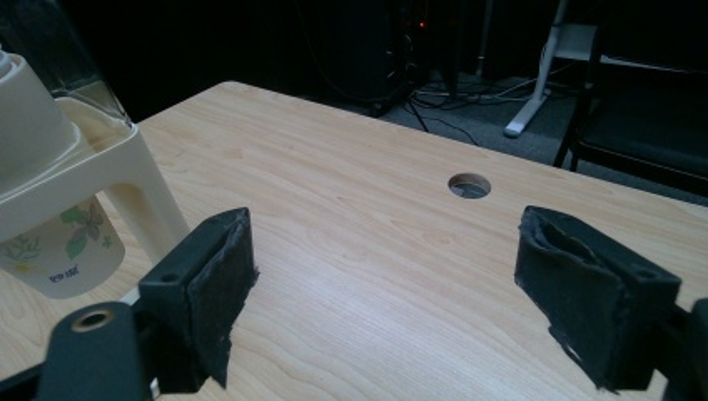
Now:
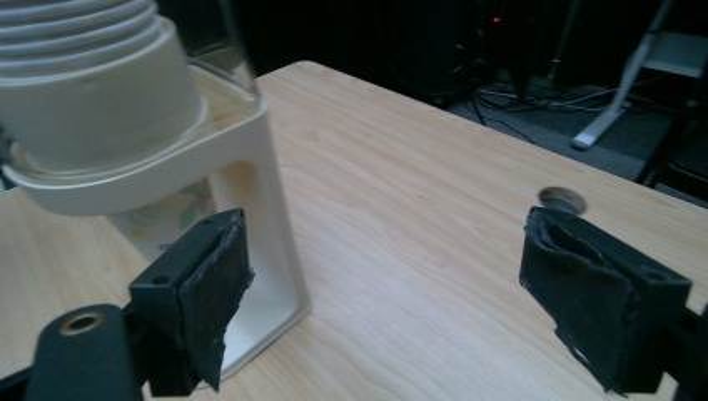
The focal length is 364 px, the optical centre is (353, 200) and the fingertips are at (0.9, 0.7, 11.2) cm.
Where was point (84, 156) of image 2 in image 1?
out of view
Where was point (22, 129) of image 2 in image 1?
out of view
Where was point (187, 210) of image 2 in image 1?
[73, 238]
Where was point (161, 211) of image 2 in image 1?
[42, 242]
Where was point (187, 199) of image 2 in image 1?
[73, 227]
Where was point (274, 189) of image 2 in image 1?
[165, 208]
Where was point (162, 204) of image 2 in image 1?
[42, 235]
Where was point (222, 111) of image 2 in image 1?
[96, 135]
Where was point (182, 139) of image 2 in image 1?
[55, 165]
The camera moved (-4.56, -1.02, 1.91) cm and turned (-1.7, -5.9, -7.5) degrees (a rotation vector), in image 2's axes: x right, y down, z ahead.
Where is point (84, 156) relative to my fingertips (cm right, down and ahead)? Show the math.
Same point in image 1: out of view, so can't triangulate
Depth by eye ≈ 15.3 cm
Right of the camera = (x - centre x) * depth / focal length = (84 - 353) * 15.3 / 364 = -11.3 cm
Down from the camera = (y - centre y) * depth / focal length = (156 - 200) * 15.3 / 364 = -1.8 cm
From the fingertips = (right, down, depth) - fingertips = (-11.3, -1.8, 15.3) - (0.9, 0.7, 11.2) = (-12.2, -2.5, 4.1) cm
Between the fingers? no
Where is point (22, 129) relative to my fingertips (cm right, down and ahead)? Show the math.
Same point in image 1: out of view, so can't triangulate
Depth by eye ≈ 14.5 cm
Right of the camera = (x - centre x) * depth / focal length = (22 - 353) * 14.5 / 364 = -13.2 cm
Down from the camera = (y - centre y) * depth / focal length = (129 - 200) * 14.5 / 364 = -2.8 cm
From the fingertips = (right, down, depth) - fingertips = (-13.2, -2.8, 14.5) - (0.9, 0.7, 11.2) = (-14.1, -3.5, 3.3) cm
Between the fingers? no
